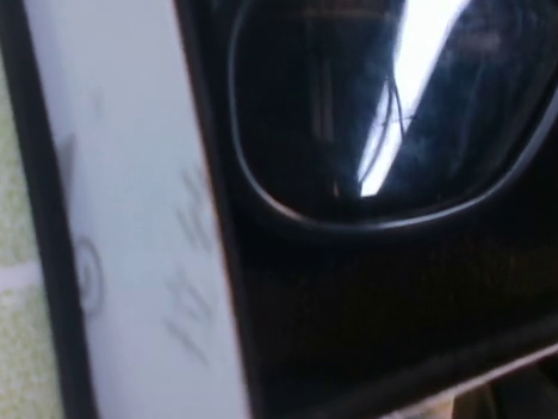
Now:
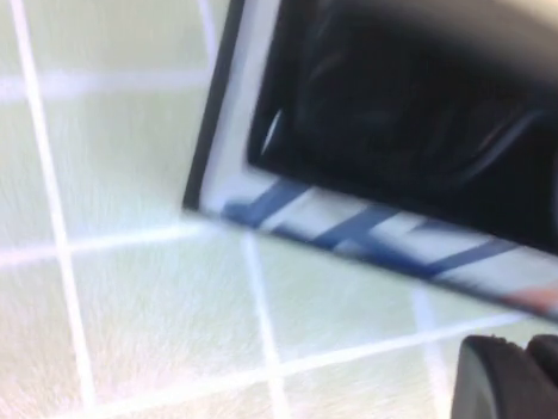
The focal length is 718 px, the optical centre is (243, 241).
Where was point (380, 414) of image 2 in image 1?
out of view
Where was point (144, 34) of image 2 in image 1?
out of view
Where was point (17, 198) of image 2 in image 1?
out of view
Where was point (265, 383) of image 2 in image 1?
out of view
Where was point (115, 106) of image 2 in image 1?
out of view
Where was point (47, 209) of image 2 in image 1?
out of view
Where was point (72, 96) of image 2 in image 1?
out of view
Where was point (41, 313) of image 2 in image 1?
out of view
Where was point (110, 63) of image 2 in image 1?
out of view
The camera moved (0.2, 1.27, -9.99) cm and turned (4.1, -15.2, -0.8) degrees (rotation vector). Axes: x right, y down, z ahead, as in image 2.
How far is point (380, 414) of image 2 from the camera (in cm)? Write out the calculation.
Same point in image 1: out of view, so can't triangulate
Estimated depth ≈ 19.7 cm
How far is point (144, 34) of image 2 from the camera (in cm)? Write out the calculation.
Same point in image 1: out of view, so can't triangulate
Estimated depth ≈ 19.8 cm
